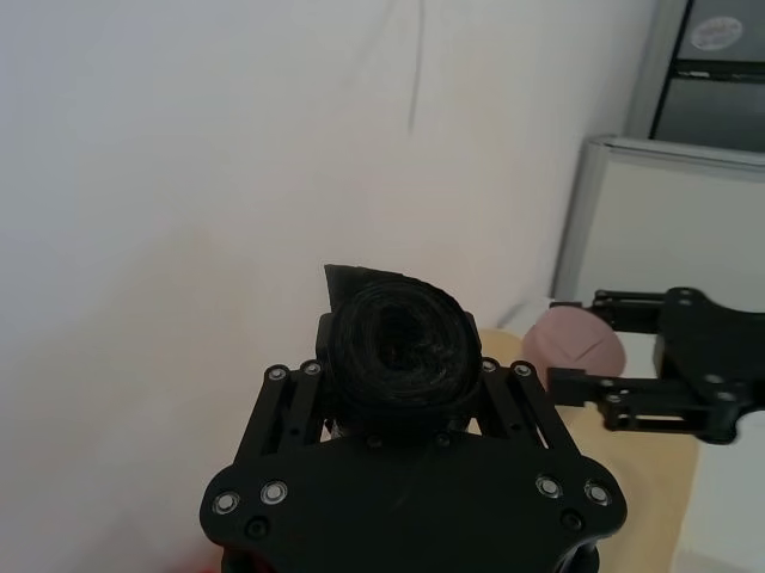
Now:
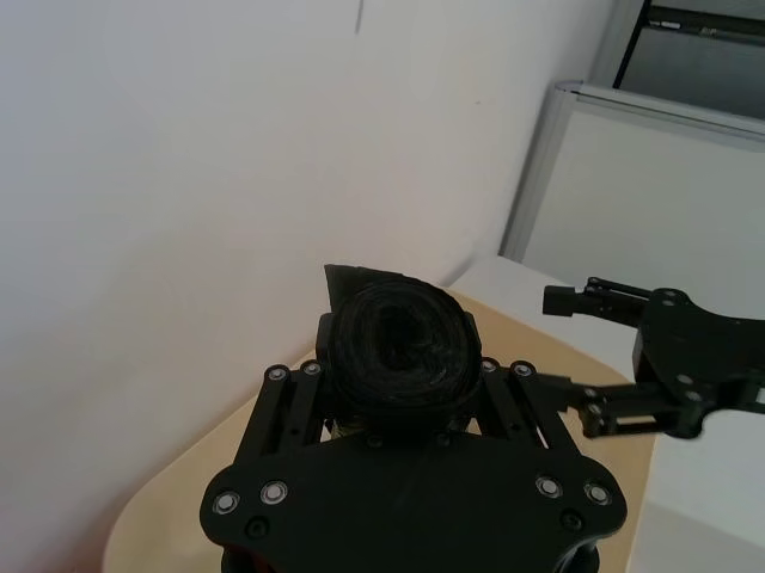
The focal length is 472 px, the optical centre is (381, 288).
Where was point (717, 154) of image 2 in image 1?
[754, 192]
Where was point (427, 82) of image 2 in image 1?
[468, 160]
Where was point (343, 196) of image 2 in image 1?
[404, 258]
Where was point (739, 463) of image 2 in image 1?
out of view
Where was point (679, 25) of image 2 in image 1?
[708, 74]
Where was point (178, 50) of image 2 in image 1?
[290, 172]
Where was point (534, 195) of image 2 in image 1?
[579, 239]
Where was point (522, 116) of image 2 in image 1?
[559, 171]
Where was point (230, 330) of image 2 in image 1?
hidden
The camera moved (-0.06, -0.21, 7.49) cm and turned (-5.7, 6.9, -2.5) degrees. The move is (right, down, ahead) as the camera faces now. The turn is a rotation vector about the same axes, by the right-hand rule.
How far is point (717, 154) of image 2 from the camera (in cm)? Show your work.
In image 1: (754, 192)
Lens distortion: small
With the camera's turn undone = (754, 192) rotated by (5.7, -6.9, 2.5) degrees = (681, 166)
Disparity in x = 681 - 717 = -36 px
Pixels from centre = 681 - 381 = 300 px
Depth = (focal length * move right - pixels from centre * move ahead) / disparity = (472 * (-0.06) - 300 * 7.49) / (-36) = (-28.32 - 2247) / (-36) = -2275.32 / (-36) = 63.2 cm
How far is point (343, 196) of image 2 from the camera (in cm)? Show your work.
In image 1: (404, 258)
Lens distortion: small
With the camera's turn undone = (404, 258) rotated by (5.7, -6.9, 2.5) degrees = (349, 210)
Disparity in y = 210 - 196 = 14 px
Pixels from centre = 210 - 288 = -78 px
Depth = (focal length * move down - pixels from centre * move ahead) / disparity = (472 * (-0.21) - (-78) * 7.49) / 14 = (-99.12 - (-584.22)) / 14 = 485.1 / 14 = 34.6 cm
